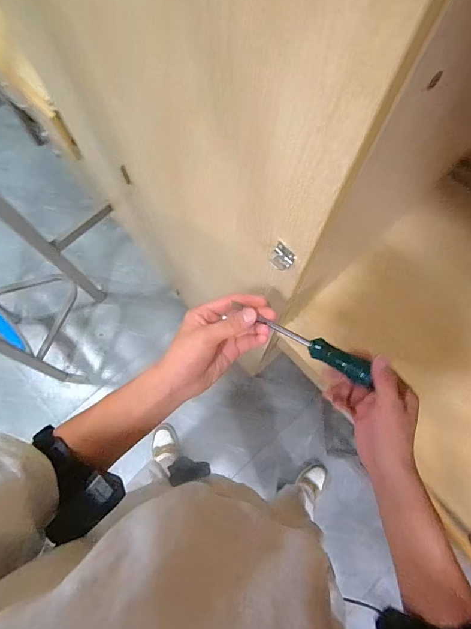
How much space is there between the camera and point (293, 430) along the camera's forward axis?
129.8cm

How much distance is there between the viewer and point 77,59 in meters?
0.463

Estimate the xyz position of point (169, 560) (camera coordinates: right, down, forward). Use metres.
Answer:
(-0.047, 0.177, 0.246)

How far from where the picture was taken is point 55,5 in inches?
15.81

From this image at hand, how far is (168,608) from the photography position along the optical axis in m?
0.202

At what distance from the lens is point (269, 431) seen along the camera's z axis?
51.41 inches

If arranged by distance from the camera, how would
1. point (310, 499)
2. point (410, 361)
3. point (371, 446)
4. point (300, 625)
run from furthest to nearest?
1. point (310, 499)
2. point (410, 361)
3. point (371, 446)
4. point (300, 625)

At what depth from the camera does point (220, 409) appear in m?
1.340

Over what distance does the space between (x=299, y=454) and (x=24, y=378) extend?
107.7 centimetres

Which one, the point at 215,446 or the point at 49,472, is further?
the point at 215,446

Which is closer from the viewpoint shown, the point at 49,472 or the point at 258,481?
the point at 49,472

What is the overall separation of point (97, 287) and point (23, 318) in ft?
1.000

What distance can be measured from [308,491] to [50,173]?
5.464 feet

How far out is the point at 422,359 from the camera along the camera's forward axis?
26.08 inches

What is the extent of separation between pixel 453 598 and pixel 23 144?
1989mm

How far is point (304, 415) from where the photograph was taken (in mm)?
1305

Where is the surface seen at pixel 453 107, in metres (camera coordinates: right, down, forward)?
(0.434, -0.409, 0.727)

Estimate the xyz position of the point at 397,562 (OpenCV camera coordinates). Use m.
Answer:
(0.166, 0.254, 0.350)

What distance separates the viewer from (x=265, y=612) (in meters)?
0.231

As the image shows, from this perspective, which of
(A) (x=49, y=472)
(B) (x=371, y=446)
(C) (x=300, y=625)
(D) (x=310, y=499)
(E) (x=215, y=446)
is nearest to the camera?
(C) (x=300, y=625)

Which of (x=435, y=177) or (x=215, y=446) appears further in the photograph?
(x=215, y=446)

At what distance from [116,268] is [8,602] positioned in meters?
1.358

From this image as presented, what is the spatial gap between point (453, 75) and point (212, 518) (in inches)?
34.24
